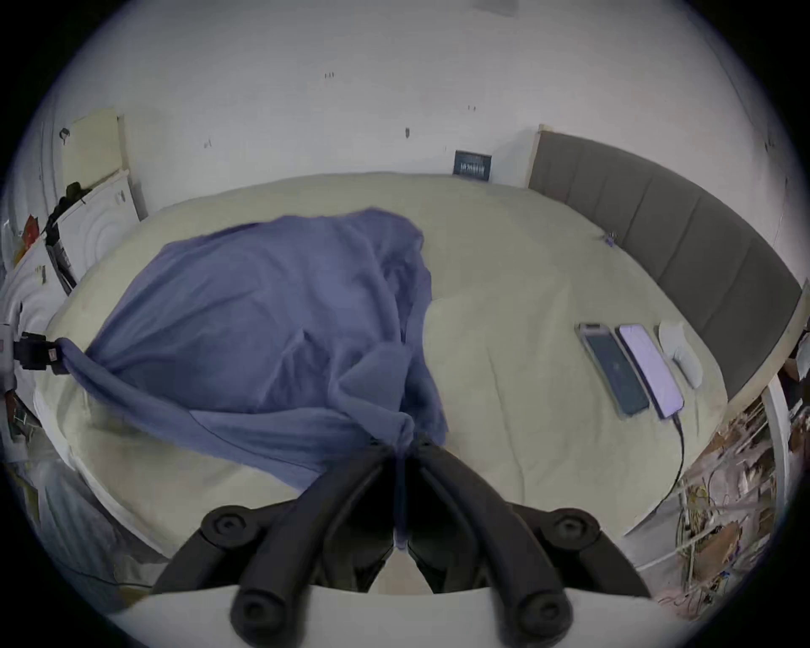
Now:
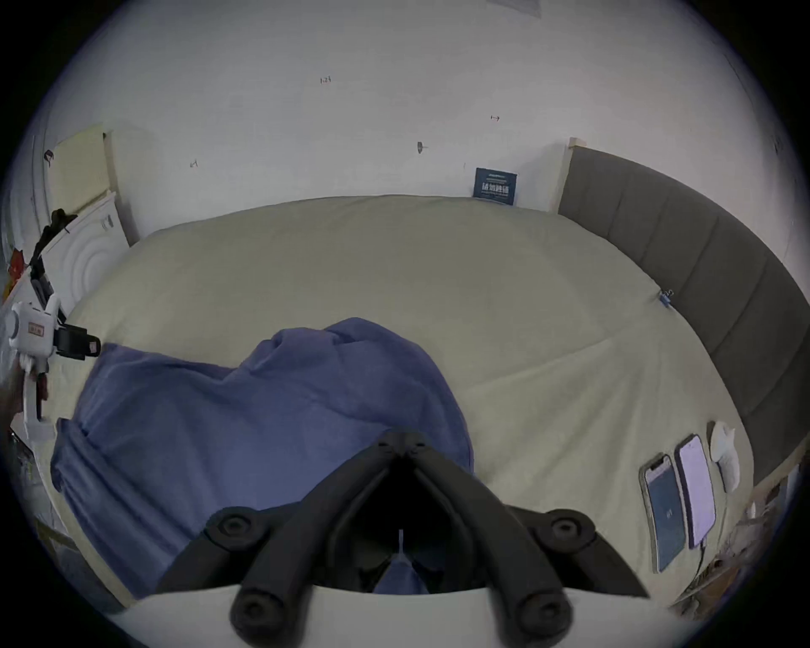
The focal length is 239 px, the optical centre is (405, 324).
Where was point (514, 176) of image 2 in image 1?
[489, 157]
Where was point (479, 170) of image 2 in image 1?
[458, 152]
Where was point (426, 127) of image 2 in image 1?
[412, 115]
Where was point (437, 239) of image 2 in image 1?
[417, 196]
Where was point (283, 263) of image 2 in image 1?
[300, 209]
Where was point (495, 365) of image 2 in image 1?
[450, 252]
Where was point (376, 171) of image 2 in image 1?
[369, 152]
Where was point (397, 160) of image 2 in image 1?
[387, 143]
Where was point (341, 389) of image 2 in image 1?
[350, 247]
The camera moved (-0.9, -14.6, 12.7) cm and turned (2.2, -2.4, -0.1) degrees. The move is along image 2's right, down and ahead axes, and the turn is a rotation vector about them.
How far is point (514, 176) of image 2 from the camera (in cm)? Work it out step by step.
In image 1: (489, 157)
Lens distortion: too large to triangulate
Estimated depth ≈ 76.7 cm
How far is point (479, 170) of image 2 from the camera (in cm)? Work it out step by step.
In image 1: (458, 152)
Lens distortion: too large to triangulate
Estimated depth ≈ 76.1 cm
